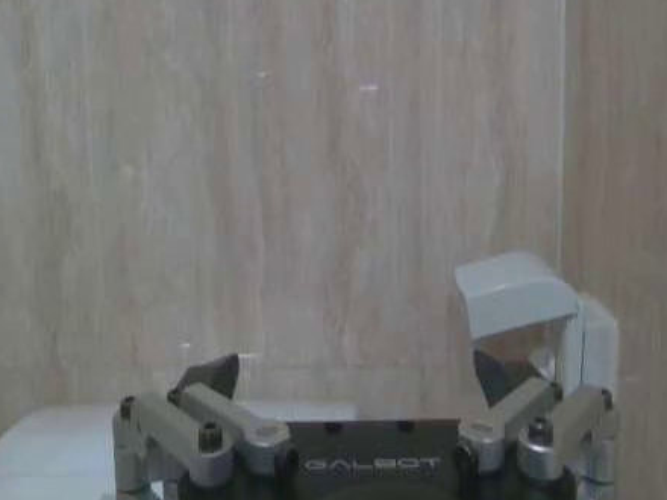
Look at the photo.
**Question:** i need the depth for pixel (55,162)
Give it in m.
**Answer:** About 0.663 m from the camera.

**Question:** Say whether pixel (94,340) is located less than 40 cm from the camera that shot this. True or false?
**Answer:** False.

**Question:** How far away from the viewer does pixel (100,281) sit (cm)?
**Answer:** 68.3 cm.

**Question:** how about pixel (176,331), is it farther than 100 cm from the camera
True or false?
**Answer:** False.

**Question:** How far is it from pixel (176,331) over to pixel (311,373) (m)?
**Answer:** Around 0.190 m, point to point.

